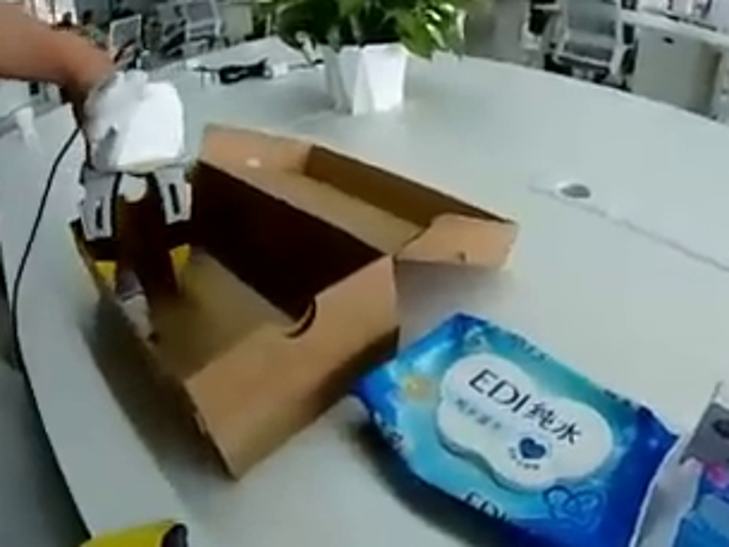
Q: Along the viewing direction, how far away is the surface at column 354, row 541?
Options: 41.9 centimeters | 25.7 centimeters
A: 25.7 centimeters
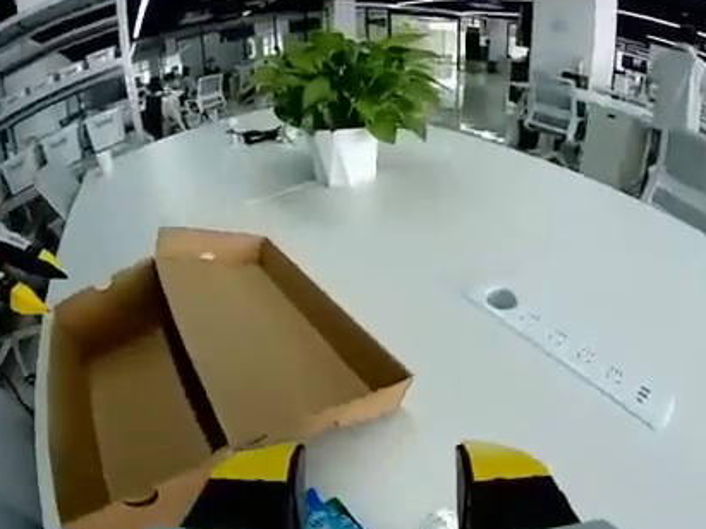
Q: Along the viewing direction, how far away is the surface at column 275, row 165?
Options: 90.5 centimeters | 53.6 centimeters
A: 90.5 centimeters
